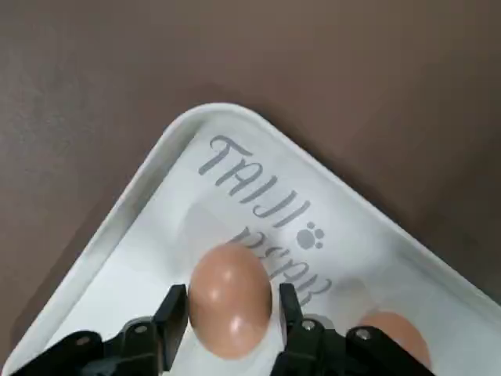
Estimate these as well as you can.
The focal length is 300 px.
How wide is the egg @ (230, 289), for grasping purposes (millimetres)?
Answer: 40 millimetres.
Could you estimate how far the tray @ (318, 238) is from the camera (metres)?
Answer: 0.171 metres.
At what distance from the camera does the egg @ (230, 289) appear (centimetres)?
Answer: 14.0 centimetres.
